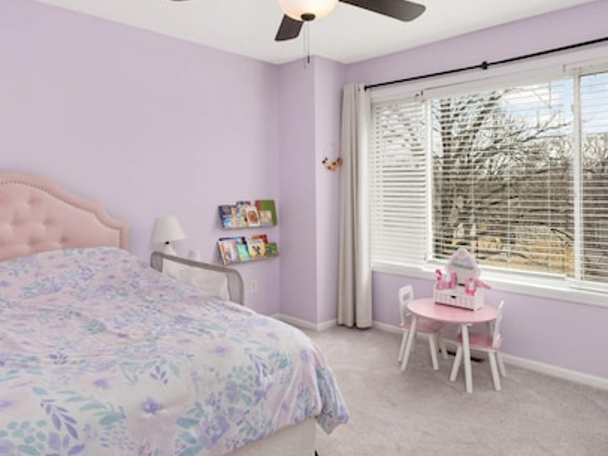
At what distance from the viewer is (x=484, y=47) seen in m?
3.49

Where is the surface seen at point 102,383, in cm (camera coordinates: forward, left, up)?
(154, 65, -49)

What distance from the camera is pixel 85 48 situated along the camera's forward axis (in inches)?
123

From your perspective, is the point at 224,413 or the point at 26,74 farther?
the point at 26,74

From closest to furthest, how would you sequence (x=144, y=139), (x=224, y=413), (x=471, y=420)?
1. (x=224, y=413)
2. (x=471, y=420)
3. (x=144, y=139)

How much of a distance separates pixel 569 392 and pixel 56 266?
3170mm

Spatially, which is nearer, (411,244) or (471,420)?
(471,420)

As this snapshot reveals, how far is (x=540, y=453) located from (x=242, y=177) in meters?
2.88

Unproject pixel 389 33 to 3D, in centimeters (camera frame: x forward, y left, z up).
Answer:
(354, -64, 147)

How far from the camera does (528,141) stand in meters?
3.41

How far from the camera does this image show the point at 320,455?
2340mm

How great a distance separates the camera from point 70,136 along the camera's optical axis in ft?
10.2

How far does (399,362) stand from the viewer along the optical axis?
346 cm

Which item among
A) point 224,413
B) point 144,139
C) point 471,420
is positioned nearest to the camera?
point 224,413

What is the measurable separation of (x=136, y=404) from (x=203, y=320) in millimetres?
666

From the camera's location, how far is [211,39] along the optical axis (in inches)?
144

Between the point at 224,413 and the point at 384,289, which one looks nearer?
the point at 224,413

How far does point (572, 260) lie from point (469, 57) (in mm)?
1631

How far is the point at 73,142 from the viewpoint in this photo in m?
3.13

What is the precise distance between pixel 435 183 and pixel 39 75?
3.01m

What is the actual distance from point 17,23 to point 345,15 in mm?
2089

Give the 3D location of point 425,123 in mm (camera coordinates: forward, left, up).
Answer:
(3951, -1003, 877)

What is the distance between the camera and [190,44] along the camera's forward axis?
3714mm
